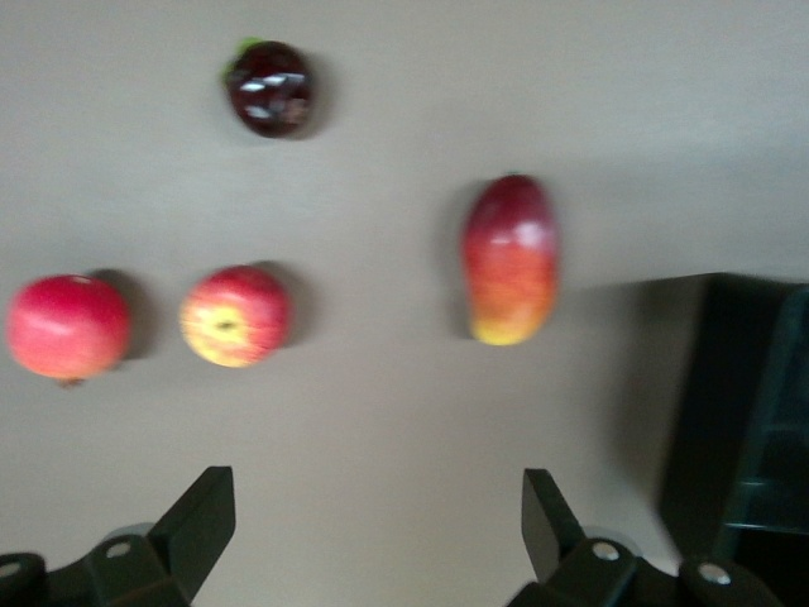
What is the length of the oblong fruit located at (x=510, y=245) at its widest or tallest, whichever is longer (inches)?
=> 4.7
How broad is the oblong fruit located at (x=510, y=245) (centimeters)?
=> 6.4
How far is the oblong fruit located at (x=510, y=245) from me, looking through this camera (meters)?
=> 0.324
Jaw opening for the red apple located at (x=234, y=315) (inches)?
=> 3.0
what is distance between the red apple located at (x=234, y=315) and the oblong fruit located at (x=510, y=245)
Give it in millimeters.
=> 193
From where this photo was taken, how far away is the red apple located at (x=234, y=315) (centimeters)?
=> 33.6
